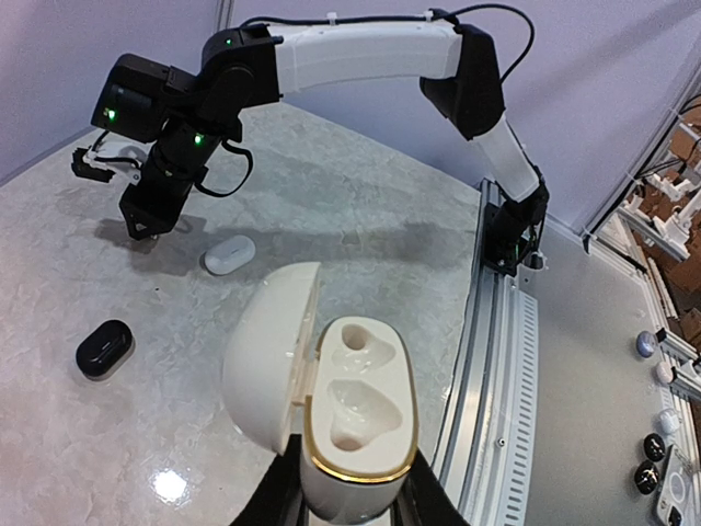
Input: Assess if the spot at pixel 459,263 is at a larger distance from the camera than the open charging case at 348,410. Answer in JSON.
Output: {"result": true}
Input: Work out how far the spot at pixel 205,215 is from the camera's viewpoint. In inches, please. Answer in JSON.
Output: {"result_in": 19.1}
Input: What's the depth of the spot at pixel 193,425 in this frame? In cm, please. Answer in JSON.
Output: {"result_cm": 30.0}
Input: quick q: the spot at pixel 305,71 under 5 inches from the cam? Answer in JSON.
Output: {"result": false}
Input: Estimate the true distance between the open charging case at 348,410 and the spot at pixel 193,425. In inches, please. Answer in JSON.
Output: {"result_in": 11.6}
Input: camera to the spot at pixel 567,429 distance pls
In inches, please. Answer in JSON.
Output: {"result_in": 15.9}
